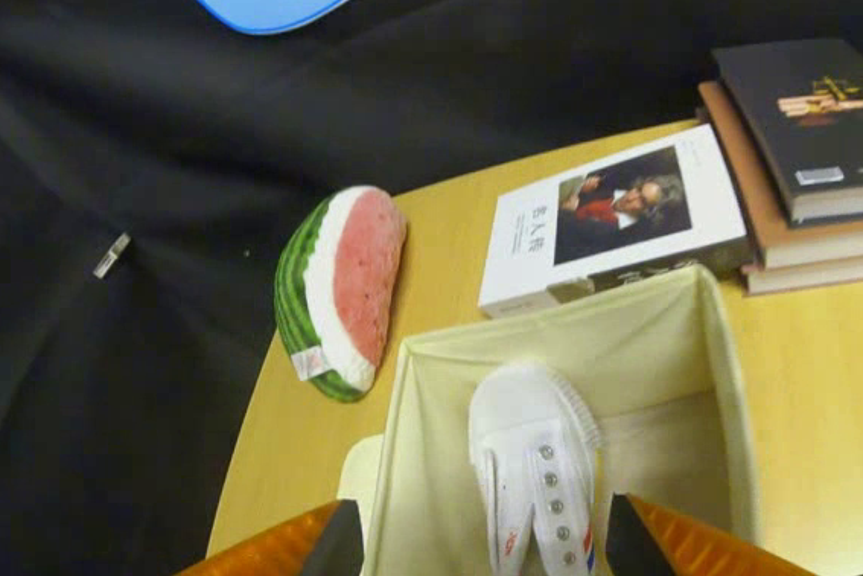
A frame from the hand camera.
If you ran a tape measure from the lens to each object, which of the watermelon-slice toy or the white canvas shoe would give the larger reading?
The watermelon-slice toy.
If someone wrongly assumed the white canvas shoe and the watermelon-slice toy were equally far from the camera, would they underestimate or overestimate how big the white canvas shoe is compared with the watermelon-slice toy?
Overestimate.
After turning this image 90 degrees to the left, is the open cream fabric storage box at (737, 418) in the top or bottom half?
Top.
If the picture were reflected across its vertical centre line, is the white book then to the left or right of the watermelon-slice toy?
Left.
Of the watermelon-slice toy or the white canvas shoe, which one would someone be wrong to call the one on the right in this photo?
The watermelon-slice toy.
